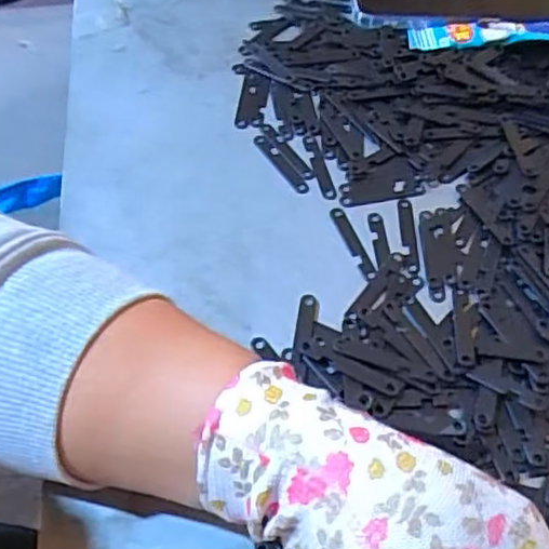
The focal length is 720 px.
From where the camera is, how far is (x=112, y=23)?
49.7 centimetres

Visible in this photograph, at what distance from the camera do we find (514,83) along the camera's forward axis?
459 millimetres

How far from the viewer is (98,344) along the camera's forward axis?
26.7 centimetres

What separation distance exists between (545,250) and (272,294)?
151 millimetres

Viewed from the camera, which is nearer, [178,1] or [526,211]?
[526,211]

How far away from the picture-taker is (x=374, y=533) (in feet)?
0.724

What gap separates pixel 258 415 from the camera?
24.6 cm

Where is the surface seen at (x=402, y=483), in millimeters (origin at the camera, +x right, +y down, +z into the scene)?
(41, 66, 228)

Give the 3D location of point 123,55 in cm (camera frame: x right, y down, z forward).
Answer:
(-10.0, -14.6, 47.7)

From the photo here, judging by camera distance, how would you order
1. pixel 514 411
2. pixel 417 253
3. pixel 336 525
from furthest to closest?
pixel 417 253 → pixel 514 411 → pixel 336 525

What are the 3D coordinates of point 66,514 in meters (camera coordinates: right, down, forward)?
(-0.088, 0.102, 0.310)

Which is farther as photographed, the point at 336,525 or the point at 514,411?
the point at 514,411

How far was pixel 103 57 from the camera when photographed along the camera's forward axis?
474 millimetres

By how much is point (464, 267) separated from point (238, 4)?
0.257 m

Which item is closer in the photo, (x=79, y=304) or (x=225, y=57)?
(x=79, y=304)

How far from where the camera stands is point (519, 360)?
35.4cm

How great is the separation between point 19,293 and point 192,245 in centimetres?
12.5

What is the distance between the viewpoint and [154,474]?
0.267 meters

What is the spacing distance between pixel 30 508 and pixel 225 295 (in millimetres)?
338

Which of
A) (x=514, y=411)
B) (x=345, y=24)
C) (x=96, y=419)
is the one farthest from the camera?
(x=345, y=24)

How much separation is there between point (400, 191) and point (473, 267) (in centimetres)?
6.4

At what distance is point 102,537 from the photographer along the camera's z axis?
1.004 ft

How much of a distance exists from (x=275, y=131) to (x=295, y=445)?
0.826 feet
